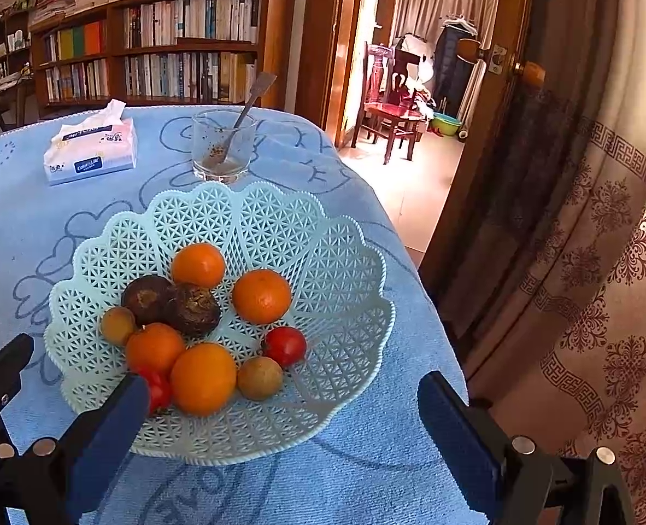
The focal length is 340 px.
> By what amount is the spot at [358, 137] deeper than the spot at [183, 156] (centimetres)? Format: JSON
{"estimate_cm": 249}
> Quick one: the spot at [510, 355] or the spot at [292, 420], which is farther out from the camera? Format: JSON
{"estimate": "spot at [510, 355]"}
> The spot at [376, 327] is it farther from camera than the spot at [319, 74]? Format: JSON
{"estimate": false}
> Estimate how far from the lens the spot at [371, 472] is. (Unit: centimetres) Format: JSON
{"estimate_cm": 16}
